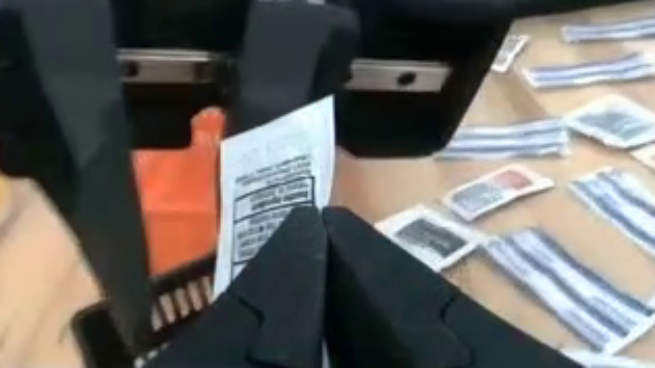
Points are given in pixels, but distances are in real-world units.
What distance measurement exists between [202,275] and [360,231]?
235 millimetres

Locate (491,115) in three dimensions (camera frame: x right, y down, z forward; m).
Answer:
(0.116, -0.050, 0.494)

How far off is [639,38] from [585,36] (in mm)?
40

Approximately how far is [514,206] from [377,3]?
250 millimetres

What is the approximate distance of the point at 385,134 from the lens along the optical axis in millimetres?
216

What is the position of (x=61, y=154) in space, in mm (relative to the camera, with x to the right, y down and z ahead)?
(-55, -6, 135)

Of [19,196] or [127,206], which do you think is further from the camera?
[19,196]

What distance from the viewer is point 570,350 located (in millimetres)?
317

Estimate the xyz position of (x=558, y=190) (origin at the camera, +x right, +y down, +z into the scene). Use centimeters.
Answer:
(13.5, 0.3, 41.3)

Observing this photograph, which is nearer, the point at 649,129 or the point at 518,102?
the point at 649,129

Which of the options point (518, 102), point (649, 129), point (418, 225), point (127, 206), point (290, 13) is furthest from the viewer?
point (518, 102)

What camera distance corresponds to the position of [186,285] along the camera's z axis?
0.316 m

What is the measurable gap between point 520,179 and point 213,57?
0.294m

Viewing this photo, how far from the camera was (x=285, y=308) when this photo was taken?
2.82 inches

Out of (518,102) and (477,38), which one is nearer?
(477,38)

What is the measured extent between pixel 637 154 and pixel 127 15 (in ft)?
1.176

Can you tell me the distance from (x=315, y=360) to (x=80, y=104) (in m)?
0.093

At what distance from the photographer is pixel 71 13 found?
14.2cm

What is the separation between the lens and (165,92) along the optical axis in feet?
0.596

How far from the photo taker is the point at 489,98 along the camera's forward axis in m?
0.514

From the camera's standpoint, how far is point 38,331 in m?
0.368

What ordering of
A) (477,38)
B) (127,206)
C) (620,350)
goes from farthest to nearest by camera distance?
(620,350), (477,38), (127,206)

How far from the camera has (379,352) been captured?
75 millimetres
